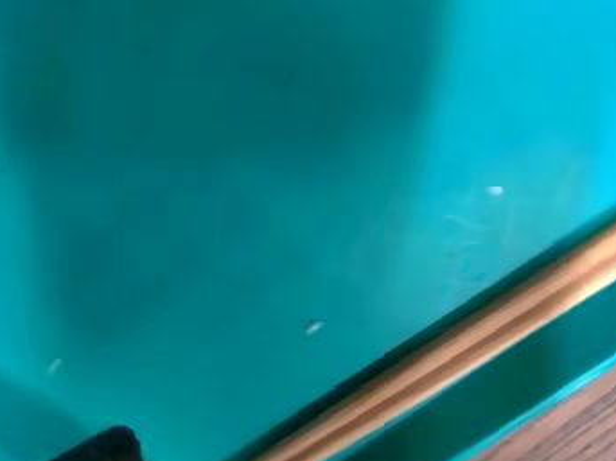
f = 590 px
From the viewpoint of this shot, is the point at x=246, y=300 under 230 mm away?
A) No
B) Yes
B)
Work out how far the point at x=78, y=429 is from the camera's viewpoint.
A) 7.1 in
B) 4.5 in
A)
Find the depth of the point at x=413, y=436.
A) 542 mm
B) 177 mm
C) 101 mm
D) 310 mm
B)
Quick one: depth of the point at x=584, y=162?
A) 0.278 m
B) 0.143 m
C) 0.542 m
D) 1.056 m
B)
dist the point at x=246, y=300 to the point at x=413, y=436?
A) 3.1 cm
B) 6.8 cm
B)
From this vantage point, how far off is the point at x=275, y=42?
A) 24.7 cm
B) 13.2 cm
B)
